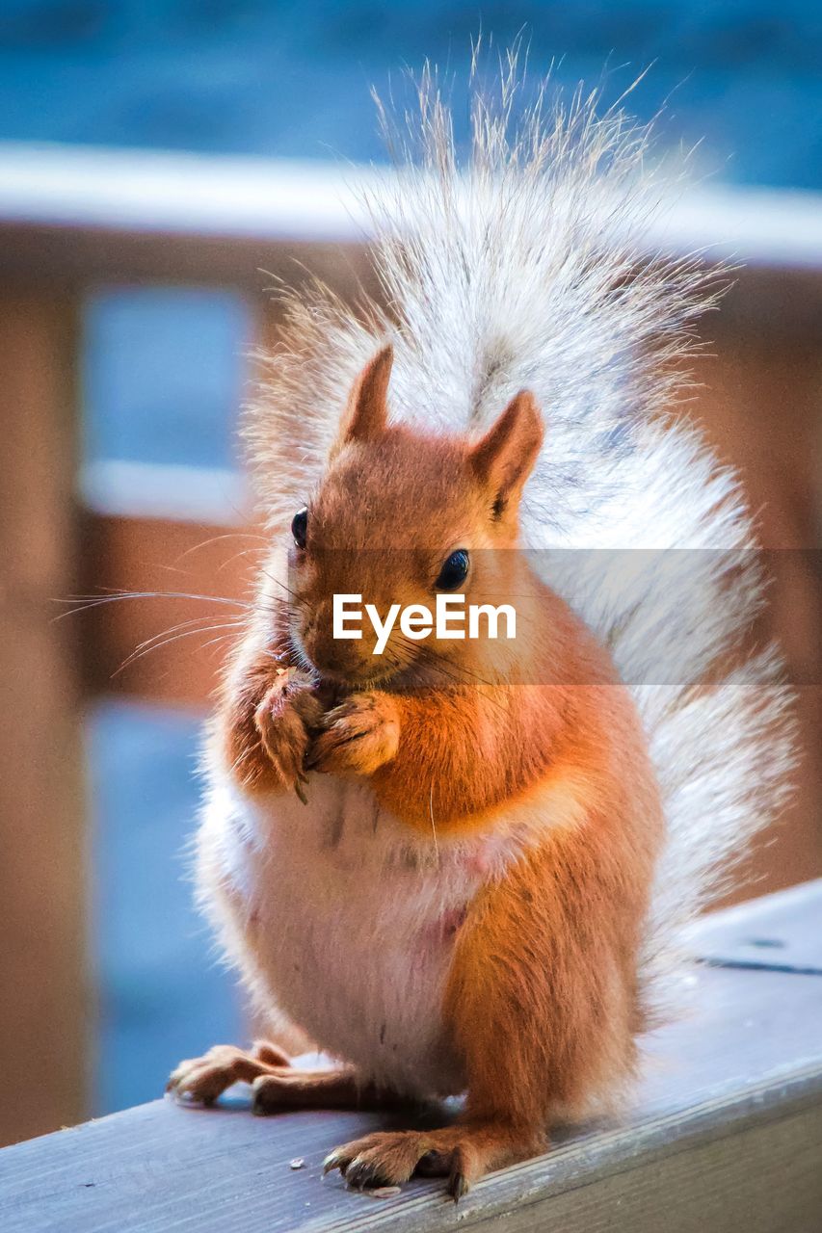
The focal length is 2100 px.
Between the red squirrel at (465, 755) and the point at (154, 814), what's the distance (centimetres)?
13.3 cm
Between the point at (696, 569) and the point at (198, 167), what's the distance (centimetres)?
15.2 cm
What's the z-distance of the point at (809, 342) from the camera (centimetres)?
58.6 cm
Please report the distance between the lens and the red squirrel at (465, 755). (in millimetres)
423 mm
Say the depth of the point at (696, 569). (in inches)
20.1 in
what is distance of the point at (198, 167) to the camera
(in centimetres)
48.4 cm
